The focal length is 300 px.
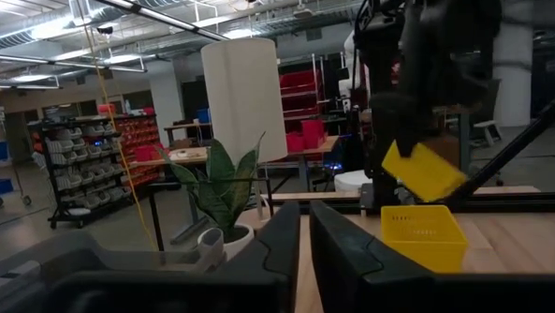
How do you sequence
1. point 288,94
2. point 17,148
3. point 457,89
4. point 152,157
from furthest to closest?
point 17,148
point 288,94
point 152,157
point 457,89

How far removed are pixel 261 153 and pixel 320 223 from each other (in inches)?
21.52

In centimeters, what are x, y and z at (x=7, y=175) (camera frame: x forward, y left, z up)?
(396.3, 352.9, -25.2)

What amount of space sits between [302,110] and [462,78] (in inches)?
129.01

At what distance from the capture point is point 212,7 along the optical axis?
4384 mm

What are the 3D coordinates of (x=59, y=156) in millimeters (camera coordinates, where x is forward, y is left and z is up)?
(3429, 2469, 5)

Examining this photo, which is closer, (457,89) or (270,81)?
(457,89)

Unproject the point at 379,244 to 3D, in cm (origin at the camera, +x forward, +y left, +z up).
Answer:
(7.1, -2.4, -2.1)

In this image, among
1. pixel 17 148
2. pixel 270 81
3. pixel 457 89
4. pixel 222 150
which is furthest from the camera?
pixel 17 148

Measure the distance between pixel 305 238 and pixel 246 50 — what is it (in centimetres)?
40.5

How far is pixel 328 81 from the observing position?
3737mm

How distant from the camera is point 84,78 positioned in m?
4.690

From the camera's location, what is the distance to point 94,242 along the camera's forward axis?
1.171 ft

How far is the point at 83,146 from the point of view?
3538mm

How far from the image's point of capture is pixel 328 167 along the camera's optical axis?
3242 mm

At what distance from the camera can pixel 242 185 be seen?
0.485 m

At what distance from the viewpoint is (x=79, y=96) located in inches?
184.57

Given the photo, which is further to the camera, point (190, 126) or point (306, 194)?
point (190, 126)

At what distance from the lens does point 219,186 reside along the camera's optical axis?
0.476 metres

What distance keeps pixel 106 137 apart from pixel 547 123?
157.37 inches

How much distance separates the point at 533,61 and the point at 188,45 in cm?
490.4

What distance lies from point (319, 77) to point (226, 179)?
137.08 inches

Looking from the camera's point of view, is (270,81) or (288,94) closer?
(270,81)
